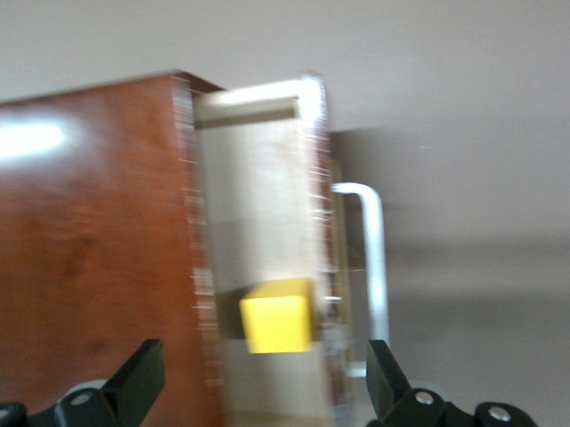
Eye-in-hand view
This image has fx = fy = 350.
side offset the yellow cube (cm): 0.1 right
